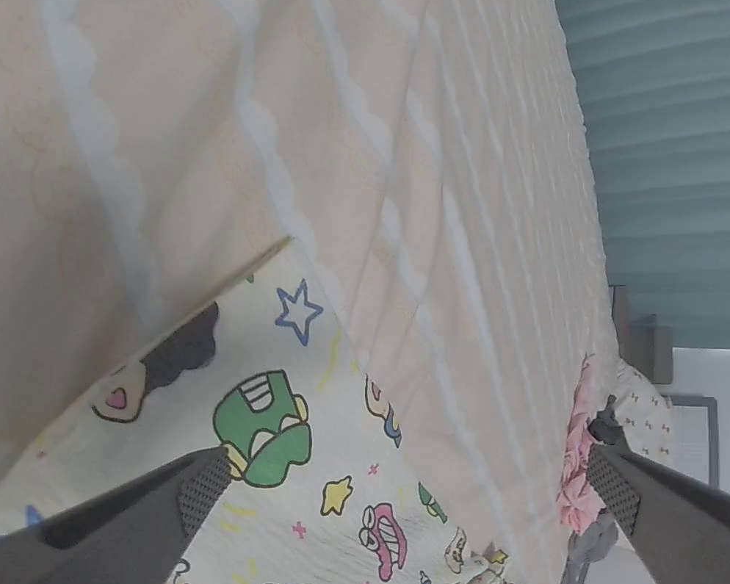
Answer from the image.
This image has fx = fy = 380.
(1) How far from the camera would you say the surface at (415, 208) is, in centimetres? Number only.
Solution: 26.5
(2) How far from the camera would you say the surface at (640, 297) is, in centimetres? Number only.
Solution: 153.0
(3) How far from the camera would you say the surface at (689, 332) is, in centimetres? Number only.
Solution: 143.6
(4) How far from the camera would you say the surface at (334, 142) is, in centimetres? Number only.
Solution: 20.1
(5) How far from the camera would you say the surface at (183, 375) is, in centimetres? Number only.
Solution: 13.3
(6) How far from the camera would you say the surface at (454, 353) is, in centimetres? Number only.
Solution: 31.0
